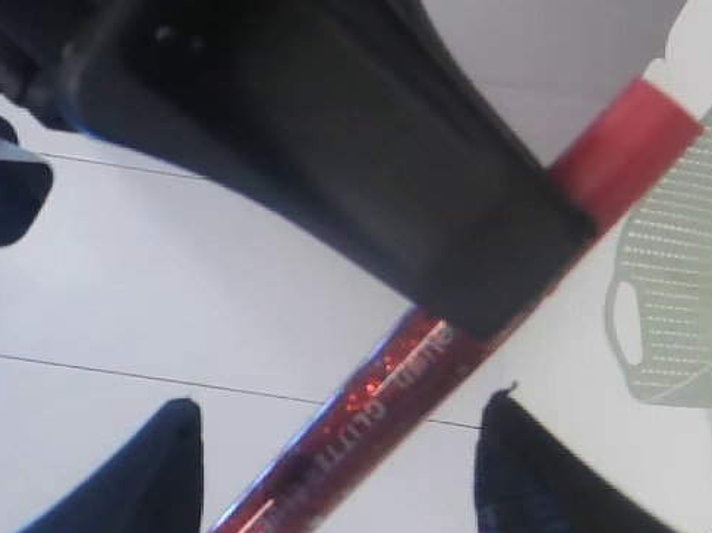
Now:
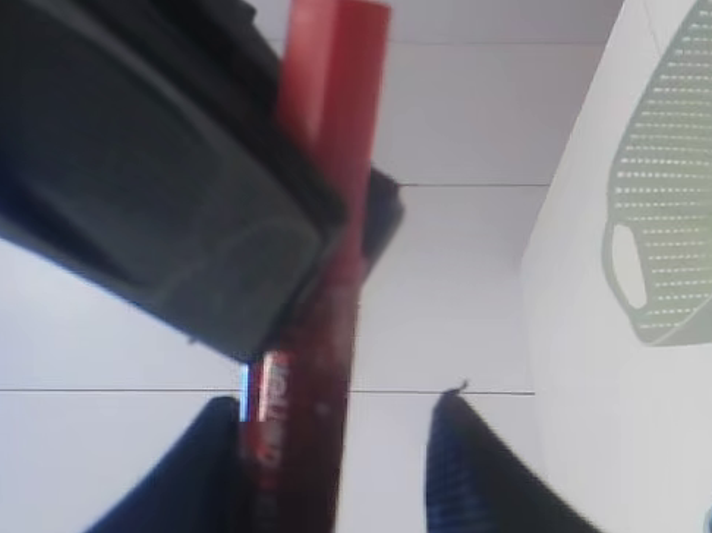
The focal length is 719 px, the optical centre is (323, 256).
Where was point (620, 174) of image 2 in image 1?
[631, 234]
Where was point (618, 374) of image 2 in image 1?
[595, 426]
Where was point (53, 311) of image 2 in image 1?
[41, 286]
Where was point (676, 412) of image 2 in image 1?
[649, 470]
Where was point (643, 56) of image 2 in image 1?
hidden
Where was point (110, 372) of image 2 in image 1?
[90, 355]
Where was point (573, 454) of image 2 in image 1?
hidden
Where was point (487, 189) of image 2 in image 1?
hidden
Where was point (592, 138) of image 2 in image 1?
hidden
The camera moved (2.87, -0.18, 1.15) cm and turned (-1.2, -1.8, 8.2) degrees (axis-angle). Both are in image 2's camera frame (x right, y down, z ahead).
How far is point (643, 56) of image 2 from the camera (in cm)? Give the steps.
Same point in image 1: hidden, so can't triangulate
Depth by eye ≈ 70.0 cm
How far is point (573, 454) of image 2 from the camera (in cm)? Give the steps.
Same point in image 1: hidden, so can't triangulate
Depth by eye ≈ 91.8 cm
